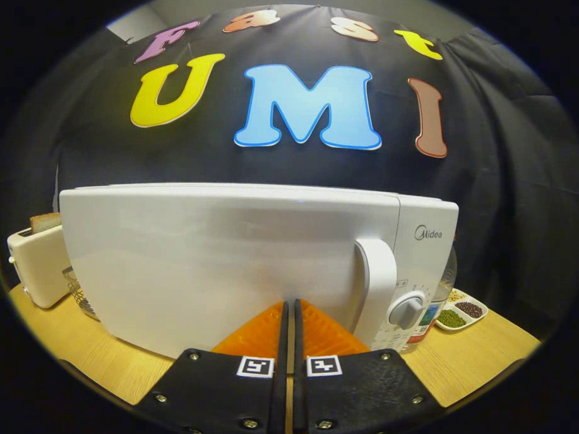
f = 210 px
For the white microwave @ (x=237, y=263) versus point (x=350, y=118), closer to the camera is the white microwave @ (x=237, y=263).
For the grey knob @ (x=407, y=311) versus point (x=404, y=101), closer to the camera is the grey knob @ (x=407, y=311).
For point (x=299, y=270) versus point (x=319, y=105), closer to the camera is point (x=299, y=270).
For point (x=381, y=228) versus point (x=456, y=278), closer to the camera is point (x=381, y=228).
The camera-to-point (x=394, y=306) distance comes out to 5.7 inches.
